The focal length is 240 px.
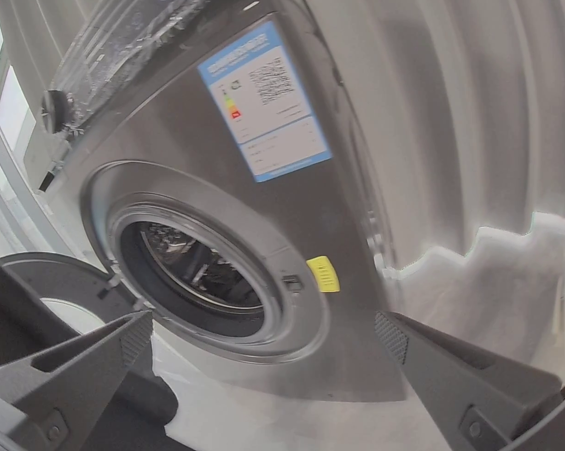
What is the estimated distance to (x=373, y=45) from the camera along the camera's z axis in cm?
44.3

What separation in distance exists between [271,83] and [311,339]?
0.34 metres

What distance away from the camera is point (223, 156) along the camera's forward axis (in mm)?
197

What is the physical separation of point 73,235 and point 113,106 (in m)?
0.39

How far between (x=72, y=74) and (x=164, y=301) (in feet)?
1.45

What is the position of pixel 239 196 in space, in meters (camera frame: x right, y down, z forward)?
(-0.040, -0.027, 0.220)

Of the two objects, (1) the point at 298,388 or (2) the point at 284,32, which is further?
(1) the point at 298,388

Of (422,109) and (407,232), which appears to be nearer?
(422,109)

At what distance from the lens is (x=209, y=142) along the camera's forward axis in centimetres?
19.1

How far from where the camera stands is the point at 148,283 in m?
0.45

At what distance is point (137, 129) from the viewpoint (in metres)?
0.20

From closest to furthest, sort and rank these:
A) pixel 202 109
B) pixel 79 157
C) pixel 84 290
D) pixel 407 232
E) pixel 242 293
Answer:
1. pixel 202 109
2. pixel 79 157
3. pixel 84 290
4. pixel 242 293
5. pixel 407 232

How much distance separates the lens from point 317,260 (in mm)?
243

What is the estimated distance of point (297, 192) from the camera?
20.0 centimetres

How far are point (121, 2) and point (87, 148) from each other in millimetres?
181

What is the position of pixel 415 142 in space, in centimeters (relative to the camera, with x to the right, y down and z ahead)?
(35.8, -21.1, 57.1)

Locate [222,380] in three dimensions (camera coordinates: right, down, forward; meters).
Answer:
(-0.179, 0.499, 0.683)

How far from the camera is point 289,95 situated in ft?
0.50

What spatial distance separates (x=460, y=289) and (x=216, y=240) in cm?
70.7

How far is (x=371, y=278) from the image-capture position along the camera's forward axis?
0.24m

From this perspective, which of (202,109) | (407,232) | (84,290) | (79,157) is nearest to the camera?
(202,109)

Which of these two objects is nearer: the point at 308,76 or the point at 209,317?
the point at 308,76

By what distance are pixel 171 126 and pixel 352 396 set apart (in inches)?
24.17
